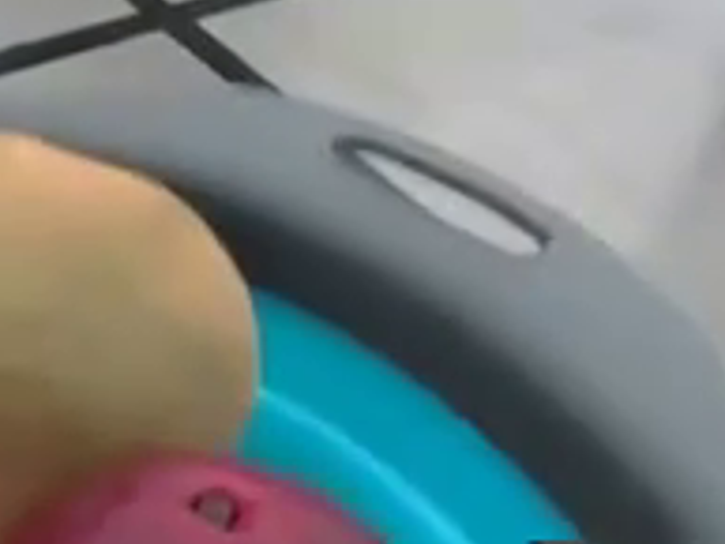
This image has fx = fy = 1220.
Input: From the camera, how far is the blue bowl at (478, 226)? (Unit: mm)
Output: It's about 176 mm away.
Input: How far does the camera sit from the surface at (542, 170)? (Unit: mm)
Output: Approximately 2136 mm.
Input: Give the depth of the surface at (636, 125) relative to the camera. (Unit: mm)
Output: Its depth is about 2302 mm.
